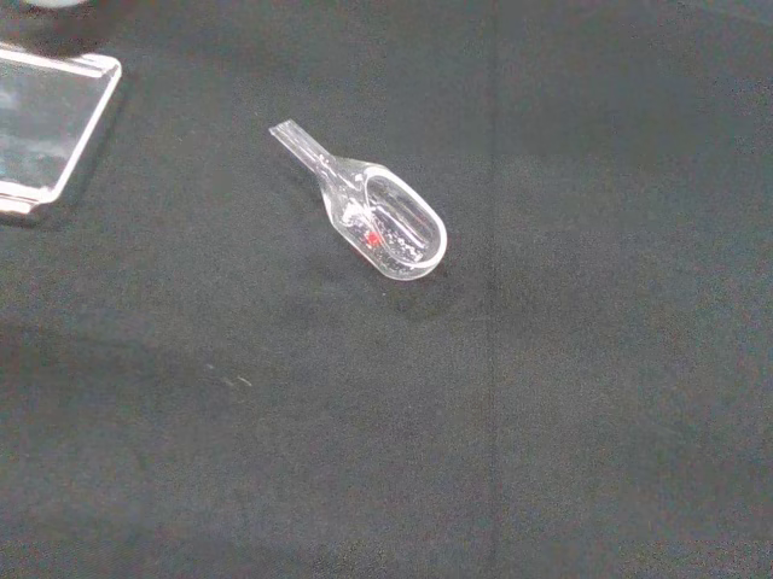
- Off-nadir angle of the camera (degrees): 39
